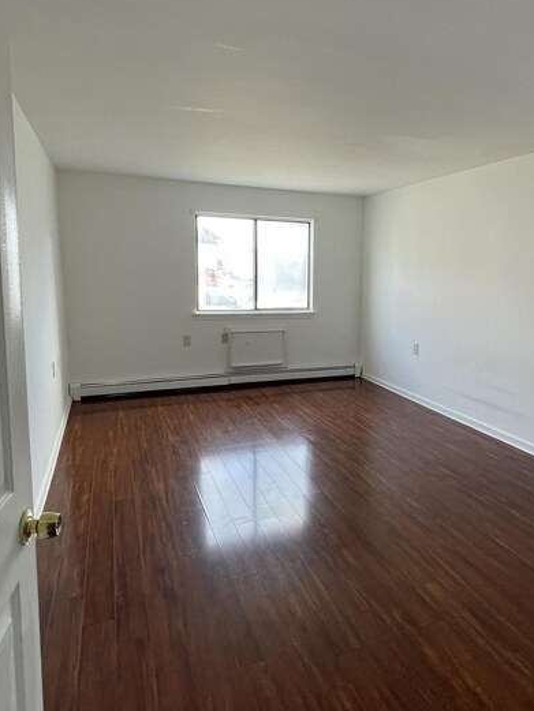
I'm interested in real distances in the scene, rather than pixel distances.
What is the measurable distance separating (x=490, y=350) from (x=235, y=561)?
9.16 ft

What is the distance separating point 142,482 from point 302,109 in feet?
8.31

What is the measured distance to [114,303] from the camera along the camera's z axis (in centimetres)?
534

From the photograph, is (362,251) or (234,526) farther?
(362,251)

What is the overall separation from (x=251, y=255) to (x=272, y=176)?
1.18 m

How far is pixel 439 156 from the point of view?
3648 millimetres

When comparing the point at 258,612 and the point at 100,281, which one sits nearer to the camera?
the point at 258,612

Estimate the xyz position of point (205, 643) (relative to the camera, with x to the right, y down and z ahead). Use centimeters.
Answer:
(-21, 107, 192)

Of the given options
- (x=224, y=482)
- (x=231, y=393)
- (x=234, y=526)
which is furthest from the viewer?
(x=231, y=393)

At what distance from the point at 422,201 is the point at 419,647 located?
4112 millimetres

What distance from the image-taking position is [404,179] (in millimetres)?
4659

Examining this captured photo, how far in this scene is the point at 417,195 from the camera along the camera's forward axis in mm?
4842

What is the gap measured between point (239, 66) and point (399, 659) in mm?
2542

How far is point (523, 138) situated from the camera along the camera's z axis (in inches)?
120

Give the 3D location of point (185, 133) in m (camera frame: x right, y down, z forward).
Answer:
(-0.55, -1.55, 3.39)

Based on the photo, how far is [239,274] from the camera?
227 inches

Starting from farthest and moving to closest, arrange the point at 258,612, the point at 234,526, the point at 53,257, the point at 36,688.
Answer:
the point at 53,257 > the point at 234,526 > the point at 258,612 > the point at 36,688

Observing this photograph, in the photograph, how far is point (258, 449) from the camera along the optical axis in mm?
3878

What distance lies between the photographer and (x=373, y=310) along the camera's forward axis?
587cm

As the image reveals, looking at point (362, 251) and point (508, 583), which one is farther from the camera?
point (362, 251)

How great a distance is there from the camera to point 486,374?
405cm

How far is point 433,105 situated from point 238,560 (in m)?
2.59

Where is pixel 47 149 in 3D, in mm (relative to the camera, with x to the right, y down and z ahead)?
(-1737, -1675, 4072)
